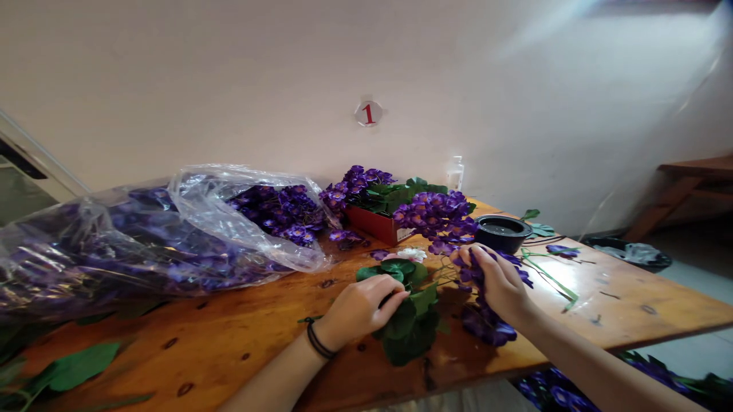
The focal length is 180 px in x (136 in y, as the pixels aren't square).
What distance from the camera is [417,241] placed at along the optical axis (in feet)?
1.671

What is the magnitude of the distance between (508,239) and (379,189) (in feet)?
1.215

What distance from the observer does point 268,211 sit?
23.28 inches

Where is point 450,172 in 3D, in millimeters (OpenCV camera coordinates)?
(371, -199, 780)

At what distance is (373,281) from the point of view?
0.777 ft

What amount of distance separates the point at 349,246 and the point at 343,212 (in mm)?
170

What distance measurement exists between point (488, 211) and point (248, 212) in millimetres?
804

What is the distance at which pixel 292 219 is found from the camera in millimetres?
590

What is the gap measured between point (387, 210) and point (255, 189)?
42.8 cm

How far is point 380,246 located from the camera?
49.7cm

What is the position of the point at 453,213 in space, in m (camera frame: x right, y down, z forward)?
(0.169, 0.019, 0.347)

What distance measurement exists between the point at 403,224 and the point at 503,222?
273 mm

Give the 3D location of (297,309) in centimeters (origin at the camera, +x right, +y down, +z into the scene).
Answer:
(-12.5, 25.1, 33.0)

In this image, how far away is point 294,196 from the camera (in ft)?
2.072

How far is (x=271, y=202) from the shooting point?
58.0 centimetres

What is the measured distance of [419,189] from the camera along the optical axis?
0.463 meters

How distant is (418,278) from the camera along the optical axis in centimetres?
29.4

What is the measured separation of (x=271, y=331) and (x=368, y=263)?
0.759 feet
